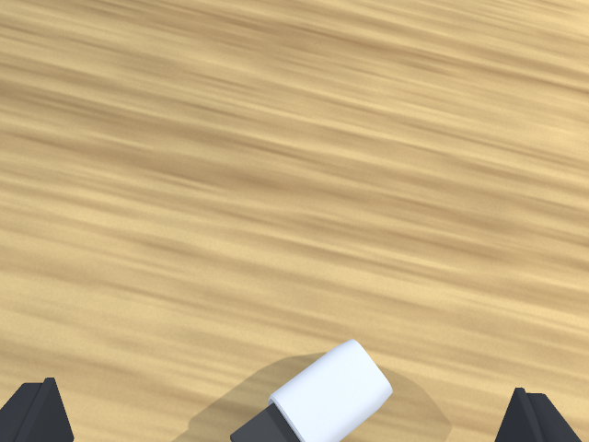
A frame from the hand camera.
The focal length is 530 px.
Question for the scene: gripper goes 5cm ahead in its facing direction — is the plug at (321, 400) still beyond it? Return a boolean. false
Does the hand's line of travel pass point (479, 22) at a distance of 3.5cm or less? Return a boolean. false
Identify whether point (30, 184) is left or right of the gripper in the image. left
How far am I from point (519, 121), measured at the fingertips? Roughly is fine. 17cm
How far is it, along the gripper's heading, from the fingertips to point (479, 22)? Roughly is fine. 19cm
